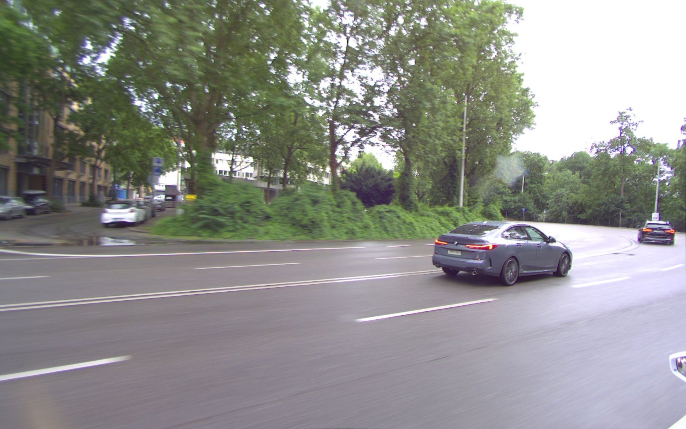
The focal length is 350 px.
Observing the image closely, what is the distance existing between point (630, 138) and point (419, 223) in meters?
66.9

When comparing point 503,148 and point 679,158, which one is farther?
point 679,158

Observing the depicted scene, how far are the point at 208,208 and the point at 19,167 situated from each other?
31086mm

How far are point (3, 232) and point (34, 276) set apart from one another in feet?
37.6

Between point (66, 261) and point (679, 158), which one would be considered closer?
point (66, 261)

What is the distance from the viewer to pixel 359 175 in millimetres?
44765

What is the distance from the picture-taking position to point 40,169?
1616 inches

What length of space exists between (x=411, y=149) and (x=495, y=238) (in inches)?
895

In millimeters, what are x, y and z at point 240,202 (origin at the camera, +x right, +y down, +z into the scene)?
(-5794, -790, 19451)

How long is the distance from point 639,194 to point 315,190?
256ft

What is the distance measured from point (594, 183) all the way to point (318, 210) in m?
77.7

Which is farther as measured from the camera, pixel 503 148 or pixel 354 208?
pixel 503 148

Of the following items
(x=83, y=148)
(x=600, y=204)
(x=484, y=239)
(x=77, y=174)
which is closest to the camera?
(x=484, y=239)

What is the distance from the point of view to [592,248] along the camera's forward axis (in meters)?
17.4

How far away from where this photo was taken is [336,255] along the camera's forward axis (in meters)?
12.1

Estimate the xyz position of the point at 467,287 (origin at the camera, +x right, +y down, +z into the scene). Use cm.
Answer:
(257, 144, 744)

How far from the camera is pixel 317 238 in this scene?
19526 millimetres

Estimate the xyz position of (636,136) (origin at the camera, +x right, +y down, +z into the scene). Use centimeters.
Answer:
(5608, -1500, 6775)

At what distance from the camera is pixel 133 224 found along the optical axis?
20.7 meters

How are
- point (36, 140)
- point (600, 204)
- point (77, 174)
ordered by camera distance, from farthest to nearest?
point (600, 204), point (77, 174), point (36, 140)

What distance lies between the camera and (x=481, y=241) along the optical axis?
24.7ft

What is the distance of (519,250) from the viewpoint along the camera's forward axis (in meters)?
8.36

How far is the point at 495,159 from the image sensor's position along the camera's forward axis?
138 feet
